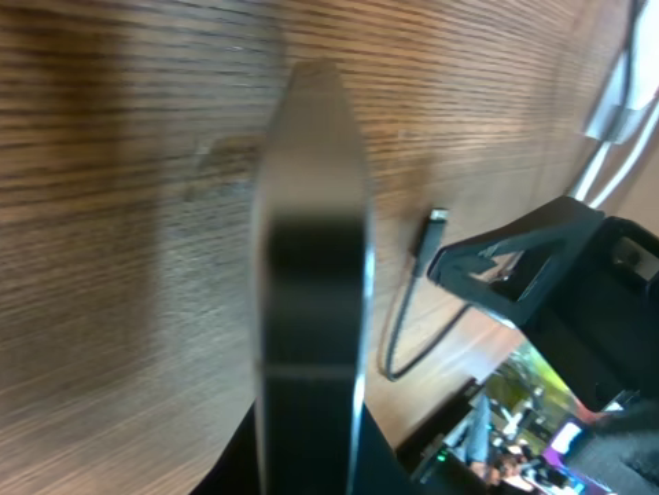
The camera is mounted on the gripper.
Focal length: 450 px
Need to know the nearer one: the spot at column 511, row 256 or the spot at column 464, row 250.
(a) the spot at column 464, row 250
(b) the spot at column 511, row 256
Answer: (a)
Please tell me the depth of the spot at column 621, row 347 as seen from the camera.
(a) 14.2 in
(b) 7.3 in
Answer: (b)
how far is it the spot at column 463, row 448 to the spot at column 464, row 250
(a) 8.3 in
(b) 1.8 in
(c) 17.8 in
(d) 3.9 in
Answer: (c)
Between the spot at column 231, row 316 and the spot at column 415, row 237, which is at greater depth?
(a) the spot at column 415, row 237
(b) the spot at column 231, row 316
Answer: (a)
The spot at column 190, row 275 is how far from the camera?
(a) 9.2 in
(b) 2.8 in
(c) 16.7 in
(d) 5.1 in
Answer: (d)
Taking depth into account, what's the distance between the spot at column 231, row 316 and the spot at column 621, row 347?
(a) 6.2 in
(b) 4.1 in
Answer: (a)
